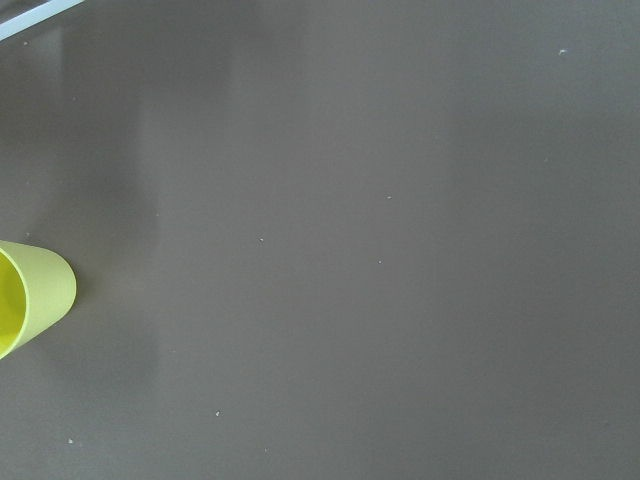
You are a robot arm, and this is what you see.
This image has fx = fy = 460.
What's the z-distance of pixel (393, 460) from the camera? About 0.357 m
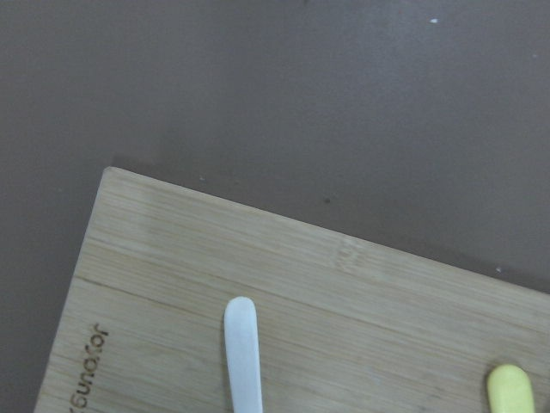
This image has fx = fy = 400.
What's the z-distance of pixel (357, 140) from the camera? About 0.239 m
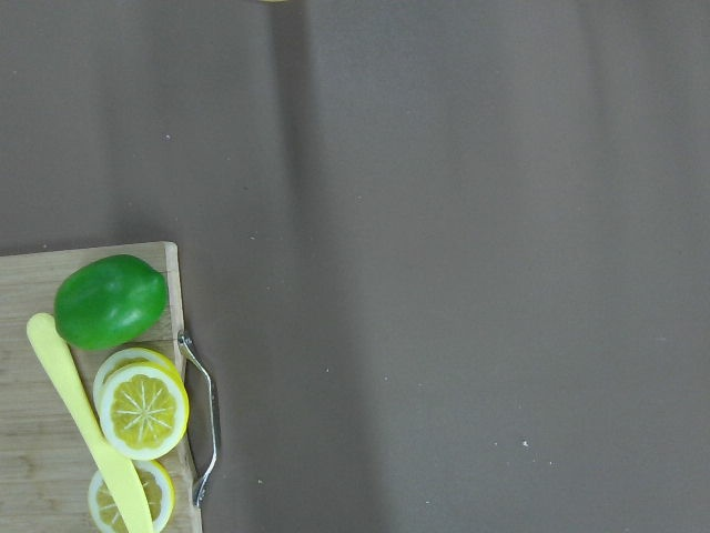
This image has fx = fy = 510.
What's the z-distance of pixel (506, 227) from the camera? About 0.331 m
